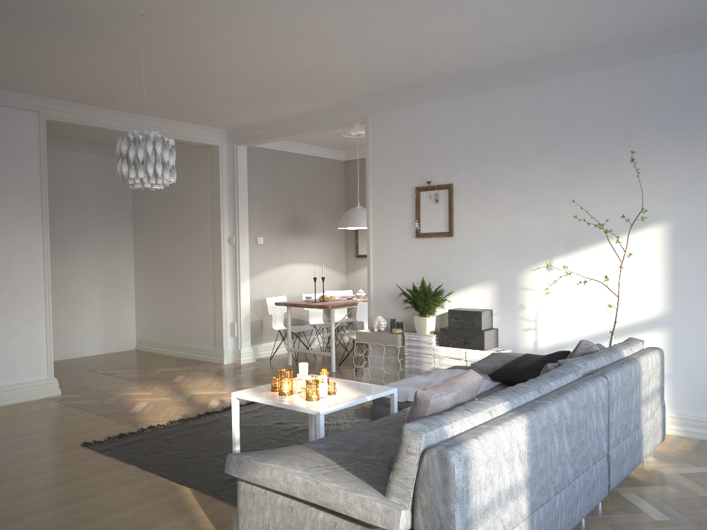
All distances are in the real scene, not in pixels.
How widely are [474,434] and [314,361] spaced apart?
548 centimetres

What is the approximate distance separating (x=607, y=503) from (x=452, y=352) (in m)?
2.13

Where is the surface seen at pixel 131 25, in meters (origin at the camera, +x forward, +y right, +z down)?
(3.92, -1.42, -1.59)

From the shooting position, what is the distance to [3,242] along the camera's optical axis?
5.48 meters

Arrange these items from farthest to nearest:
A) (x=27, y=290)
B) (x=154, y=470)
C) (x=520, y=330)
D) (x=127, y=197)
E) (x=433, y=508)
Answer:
(x=127, y=197) → (x=27, y=290) → (x=520, y=330) → (x=154, y=470) → (x=433, y=508)

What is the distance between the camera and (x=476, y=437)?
2.05m

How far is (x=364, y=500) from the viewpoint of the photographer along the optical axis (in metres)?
2.08

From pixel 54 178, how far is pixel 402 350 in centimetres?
505

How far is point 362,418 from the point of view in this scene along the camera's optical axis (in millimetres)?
4837

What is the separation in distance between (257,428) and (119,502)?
1440 mm

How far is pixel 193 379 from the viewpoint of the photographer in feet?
21.3

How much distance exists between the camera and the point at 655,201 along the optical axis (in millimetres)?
4354

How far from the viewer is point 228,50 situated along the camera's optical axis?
4.42 meters

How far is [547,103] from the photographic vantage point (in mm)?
4832

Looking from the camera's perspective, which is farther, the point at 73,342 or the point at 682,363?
the point at 73,342

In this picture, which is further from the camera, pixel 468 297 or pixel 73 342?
pixel 73 342

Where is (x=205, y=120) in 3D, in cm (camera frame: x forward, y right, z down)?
(669, -162, -169)

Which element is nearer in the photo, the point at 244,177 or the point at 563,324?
the point at 563,324

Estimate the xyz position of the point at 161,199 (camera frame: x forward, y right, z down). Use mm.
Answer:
(8101, -2535, -1001)

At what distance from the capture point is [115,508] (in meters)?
3.19

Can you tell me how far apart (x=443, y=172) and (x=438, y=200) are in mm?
249

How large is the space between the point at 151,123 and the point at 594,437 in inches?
215

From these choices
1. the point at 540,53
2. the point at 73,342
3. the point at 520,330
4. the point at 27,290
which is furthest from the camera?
the point at 73,342
